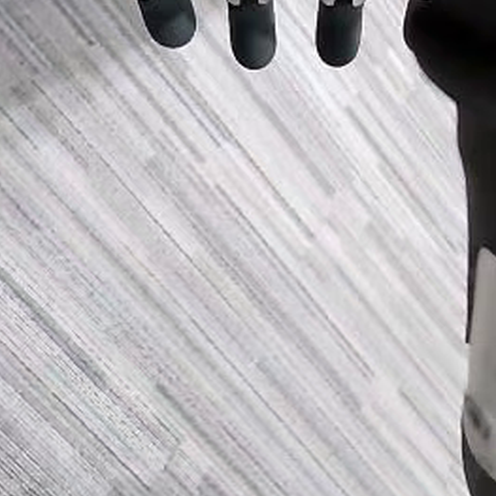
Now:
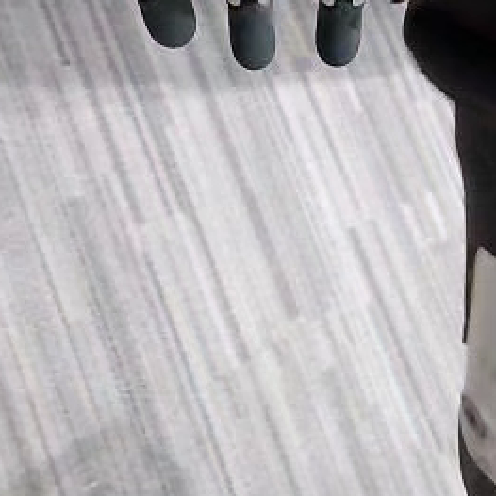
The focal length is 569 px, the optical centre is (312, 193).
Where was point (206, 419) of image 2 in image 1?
[309, 293]
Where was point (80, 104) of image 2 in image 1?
[119, 77]
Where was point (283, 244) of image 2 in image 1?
[309, 140]
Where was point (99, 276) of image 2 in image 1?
[196, 216]
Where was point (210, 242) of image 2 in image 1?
[258, 159]
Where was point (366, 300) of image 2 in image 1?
[382, 164]
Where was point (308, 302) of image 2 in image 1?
[343, 181]
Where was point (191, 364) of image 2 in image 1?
[284, 258]
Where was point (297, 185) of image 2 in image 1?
[301, 86]
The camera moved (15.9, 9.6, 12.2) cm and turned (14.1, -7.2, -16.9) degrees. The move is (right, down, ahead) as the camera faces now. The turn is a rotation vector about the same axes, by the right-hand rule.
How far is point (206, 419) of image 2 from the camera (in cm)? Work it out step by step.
Same point in image 1: (309, 293)
Lens distortion: small
Without the rotation = (309, 293) rotated by (-14.1, 7.2, 16.9) degrees = (329, 451)
Parallax in x = 329 - 206 = 123 px
Pixels from centre = 329 - 312 = 17 px
Depth = (focal length · move right - pixels from centre · move ahead) / parallax = (569 · 15.9 - 17 · 12.2) / 123 = (9047.1 - 207.4) / 123 = 8839.7 / 123 = 71.9 cm
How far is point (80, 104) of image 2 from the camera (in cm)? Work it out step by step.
Same point in image 1: (119, 77)
Lens distortion: small
Without the rotation = (119, 77) rotated by (-14.1, 7.2, 16.9) degrees = (219, 180)
Parallax in x = 219 - 80 = 139 px
Pixels from centre = 219 - 312 = -93 px
Depth = (focal length · move right - pixels from centre · move ahead) / parallax = (569 · 15.9 - (-93) · 12.2) / 139 = (9047.1 - (-1134.6)) / 139 = 10181.7 / 139 = 73.2 cm
